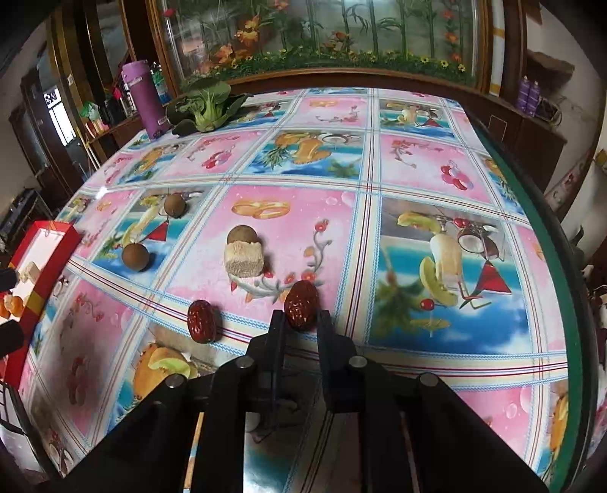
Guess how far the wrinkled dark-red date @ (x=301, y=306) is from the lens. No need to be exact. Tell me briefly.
Around 12 centimetres.

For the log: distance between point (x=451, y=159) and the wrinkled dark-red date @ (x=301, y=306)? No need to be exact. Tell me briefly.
roughly 26 centimetres

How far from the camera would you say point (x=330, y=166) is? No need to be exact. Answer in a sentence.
It's about 23 centimetres away.

